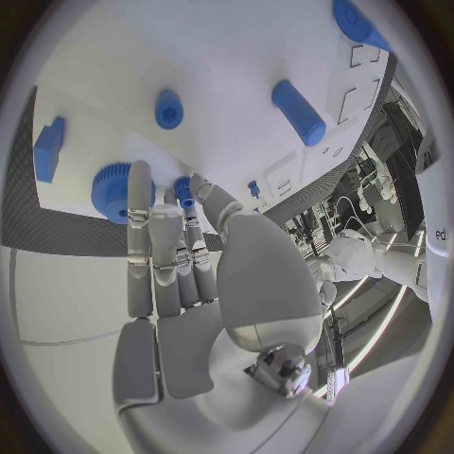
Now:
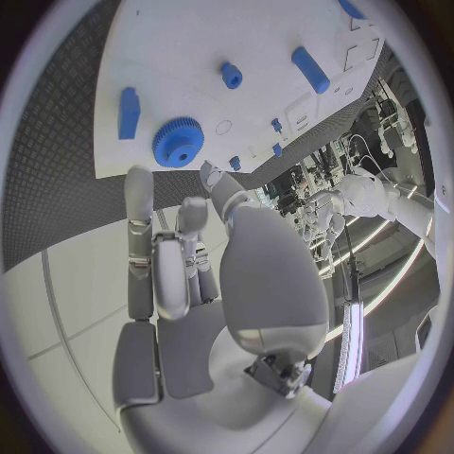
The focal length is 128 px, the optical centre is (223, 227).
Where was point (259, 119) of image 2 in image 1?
[232, 181]
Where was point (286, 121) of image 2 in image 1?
[265, 185]
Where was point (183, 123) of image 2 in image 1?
[123, 171]
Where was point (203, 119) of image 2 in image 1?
[154, 172]
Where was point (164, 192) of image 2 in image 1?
[120, 242]
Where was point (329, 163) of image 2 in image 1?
[311, 226]
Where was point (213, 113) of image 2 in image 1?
[166, 165]
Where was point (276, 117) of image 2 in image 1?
[254, 180]
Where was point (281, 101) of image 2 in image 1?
[260, 160]
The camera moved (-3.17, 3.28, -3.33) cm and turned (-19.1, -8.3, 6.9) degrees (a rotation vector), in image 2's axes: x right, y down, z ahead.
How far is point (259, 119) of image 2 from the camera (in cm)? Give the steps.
In image 1: (232, 181)
Lens distortion: too large to triangulate
Depth by eye ≈ 16.6 cm
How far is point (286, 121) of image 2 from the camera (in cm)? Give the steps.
In image 1: (265, 185)
Lens distortion: too large to triangulate
Depth by eye ≈ 19.5 cm
